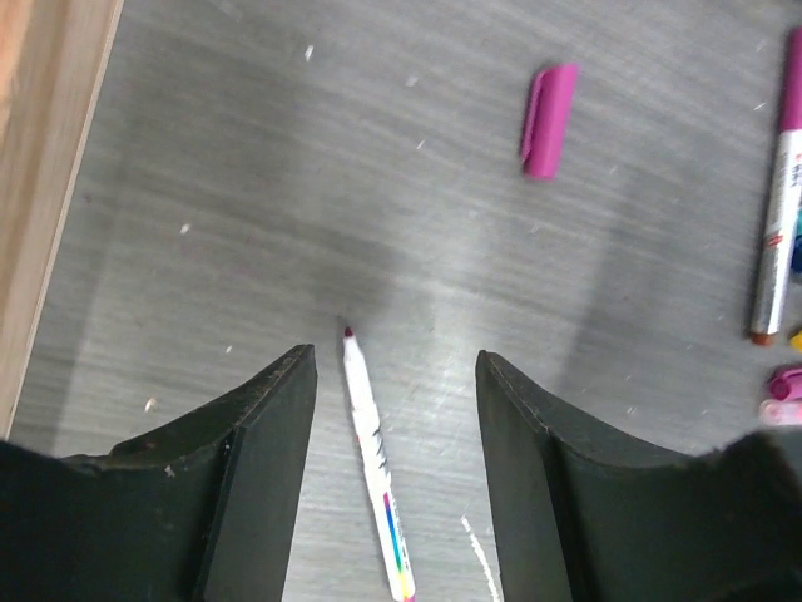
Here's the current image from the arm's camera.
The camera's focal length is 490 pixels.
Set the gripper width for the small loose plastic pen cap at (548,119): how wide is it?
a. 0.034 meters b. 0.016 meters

b. 0.016 meters

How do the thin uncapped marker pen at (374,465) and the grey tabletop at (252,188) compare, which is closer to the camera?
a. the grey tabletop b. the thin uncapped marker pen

a. the grey tabletop

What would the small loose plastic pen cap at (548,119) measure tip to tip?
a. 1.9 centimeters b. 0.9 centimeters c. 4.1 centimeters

c. 4.1 centimeters

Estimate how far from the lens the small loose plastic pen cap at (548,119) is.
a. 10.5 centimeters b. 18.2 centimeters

b. 18.2 centimeters

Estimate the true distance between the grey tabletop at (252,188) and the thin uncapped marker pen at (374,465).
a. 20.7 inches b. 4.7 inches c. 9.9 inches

b. 4.7 inches

